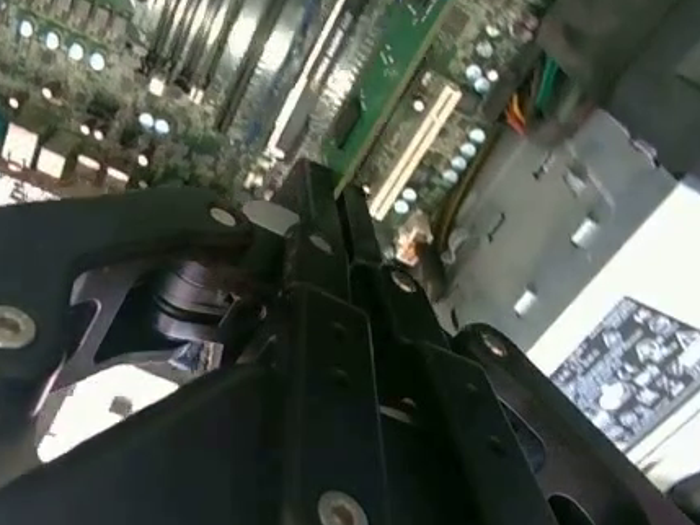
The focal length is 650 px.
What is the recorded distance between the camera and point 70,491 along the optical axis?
0.200 ft

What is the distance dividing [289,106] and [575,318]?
0.188 meters

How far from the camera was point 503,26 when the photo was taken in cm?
33.3

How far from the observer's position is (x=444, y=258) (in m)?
0.358

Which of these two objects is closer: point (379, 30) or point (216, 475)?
point (216, 475)

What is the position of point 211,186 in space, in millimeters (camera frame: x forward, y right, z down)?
(383, -84, -46)

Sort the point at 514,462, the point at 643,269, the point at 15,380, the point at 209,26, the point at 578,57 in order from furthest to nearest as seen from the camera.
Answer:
1. the point at 209,26
2. the point at 578,57
3. the point at 643,269
4. the point at 514,462
5. the point at 15,380

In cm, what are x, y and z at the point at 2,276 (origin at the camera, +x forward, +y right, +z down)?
(7.6, -4.3, 0.2)

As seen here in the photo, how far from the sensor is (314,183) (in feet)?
0.508

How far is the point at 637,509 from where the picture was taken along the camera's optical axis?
9.9cm

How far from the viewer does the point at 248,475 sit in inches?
2.91

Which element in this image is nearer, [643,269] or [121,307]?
[121,307]

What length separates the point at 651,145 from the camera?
0.751 feet

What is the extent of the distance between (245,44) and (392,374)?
0.268 m

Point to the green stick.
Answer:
[413,44]

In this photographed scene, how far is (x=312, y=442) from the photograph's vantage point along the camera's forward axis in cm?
7.3

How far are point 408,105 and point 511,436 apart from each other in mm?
281

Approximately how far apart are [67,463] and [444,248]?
1.030 ft
